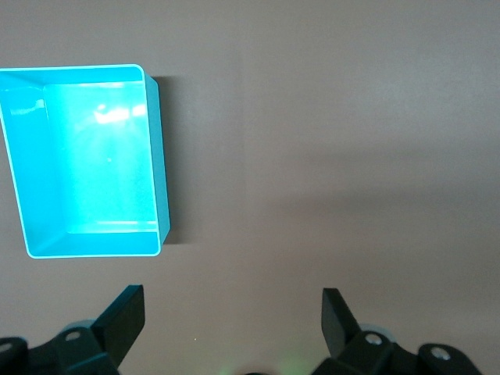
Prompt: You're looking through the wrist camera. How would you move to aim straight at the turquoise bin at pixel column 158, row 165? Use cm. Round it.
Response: 16 centimeters left, then 7 centimeters up

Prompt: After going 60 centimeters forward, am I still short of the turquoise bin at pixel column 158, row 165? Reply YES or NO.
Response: NO

